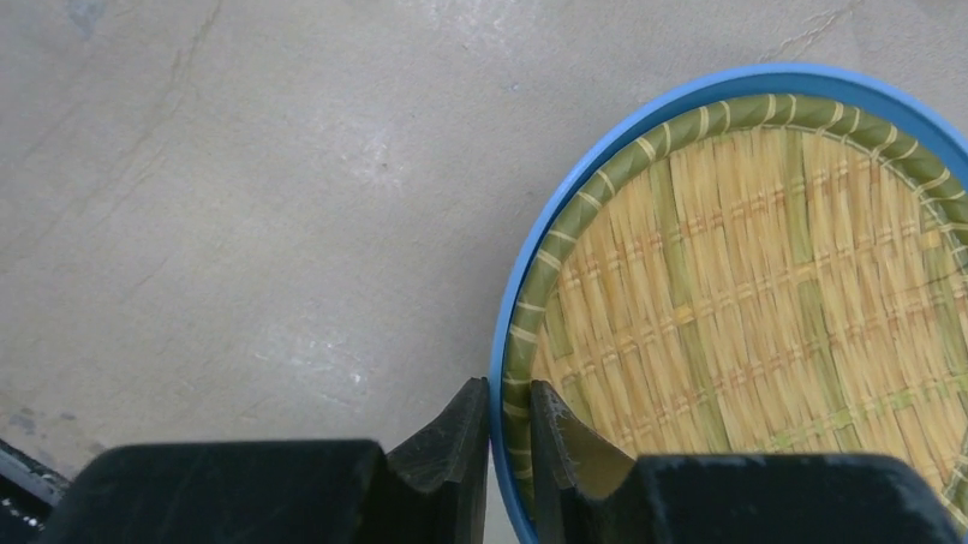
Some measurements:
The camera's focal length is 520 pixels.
- fingers to the woven plate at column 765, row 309 forward along the gripper's pointing direction: 41 millimeters
- side shift to align with the woven plate: 91 millimeters to the right
